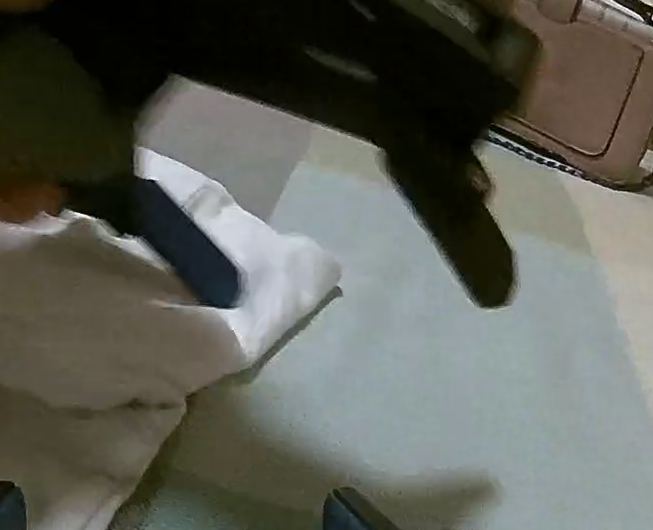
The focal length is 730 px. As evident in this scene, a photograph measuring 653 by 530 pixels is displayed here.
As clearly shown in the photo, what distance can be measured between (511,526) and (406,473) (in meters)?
0.034

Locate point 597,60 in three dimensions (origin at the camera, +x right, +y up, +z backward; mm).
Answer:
(214, 158, -532)

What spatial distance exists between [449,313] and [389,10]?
0.563ft

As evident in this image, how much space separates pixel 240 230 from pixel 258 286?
1.71 inches

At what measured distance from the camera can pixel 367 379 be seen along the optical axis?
23.7 cm

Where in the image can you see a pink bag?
(599, 92)

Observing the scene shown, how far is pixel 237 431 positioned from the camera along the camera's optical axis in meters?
0.199

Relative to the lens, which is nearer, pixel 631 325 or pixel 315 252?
pixel 315 252

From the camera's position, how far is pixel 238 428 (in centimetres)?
20.0

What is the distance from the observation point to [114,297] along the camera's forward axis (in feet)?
0.735

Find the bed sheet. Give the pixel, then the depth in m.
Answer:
[551, 391], 0.268 m

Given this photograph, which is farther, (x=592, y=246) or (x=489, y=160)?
(x=489, y=160)

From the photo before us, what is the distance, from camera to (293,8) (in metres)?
0.146

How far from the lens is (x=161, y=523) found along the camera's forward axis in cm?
16.4

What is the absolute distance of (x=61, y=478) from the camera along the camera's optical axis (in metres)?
0.160

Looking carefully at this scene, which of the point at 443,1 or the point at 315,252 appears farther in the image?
the point at 315,252

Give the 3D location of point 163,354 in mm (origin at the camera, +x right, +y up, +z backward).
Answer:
(-46, -25, -205)

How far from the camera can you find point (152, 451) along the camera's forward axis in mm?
180

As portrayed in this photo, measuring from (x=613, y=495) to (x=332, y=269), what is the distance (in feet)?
0.435
